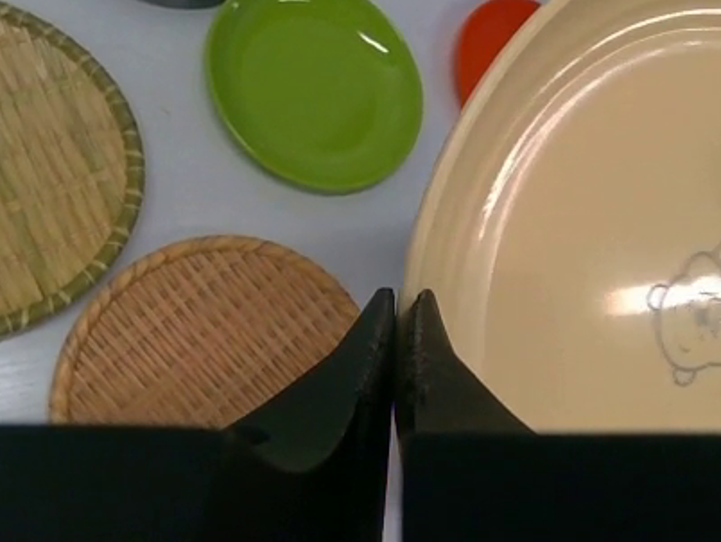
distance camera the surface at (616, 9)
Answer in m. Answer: about 0.153 m
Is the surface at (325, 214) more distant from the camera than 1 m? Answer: no
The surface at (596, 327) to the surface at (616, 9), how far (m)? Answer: about 0.078 m
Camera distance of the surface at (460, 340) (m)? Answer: about 0.162 m
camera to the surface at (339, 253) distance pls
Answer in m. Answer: about 0.456 m
